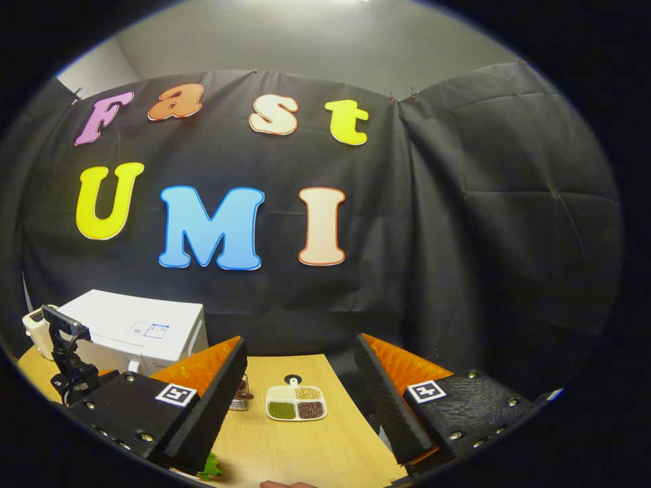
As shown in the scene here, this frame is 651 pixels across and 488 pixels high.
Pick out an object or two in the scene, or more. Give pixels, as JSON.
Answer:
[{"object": "black stand", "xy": [67, 352]}, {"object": "table", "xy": [298, 440]}]

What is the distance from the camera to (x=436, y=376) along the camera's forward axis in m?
0.083

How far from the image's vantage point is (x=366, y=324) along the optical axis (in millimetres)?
791

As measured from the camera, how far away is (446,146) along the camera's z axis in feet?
2.266

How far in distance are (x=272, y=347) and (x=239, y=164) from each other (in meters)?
0.733

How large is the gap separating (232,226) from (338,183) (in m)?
0.416

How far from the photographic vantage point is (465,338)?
595mm

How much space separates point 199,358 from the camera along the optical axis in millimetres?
97

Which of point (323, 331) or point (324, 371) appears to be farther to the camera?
point (323, 331)

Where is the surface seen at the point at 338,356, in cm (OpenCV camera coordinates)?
(6.6, 50.4, 75.5)

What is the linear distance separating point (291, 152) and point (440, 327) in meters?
0.903

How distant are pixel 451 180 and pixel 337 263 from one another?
56.1 cm

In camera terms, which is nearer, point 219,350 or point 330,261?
point 219,350

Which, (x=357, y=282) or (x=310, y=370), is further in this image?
(x=357, y=282)

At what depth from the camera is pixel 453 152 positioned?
67.0cm

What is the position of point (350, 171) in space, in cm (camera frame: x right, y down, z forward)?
(10.1, -31.8, 79.6)

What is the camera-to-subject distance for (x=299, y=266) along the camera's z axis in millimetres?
718

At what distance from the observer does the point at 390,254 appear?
2.657 feet
